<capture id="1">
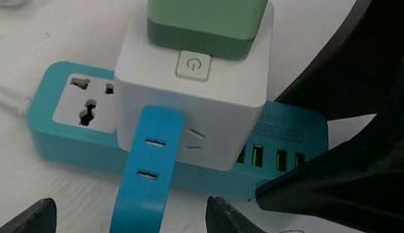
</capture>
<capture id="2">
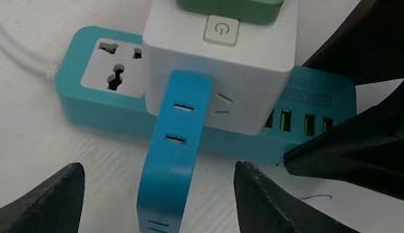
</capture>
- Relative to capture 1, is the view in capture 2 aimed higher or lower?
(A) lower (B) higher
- A
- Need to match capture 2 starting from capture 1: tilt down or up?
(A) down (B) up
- A
